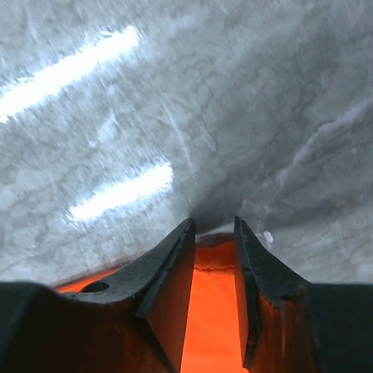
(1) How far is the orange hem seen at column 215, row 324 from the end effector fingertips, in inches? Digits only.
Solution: 2.6
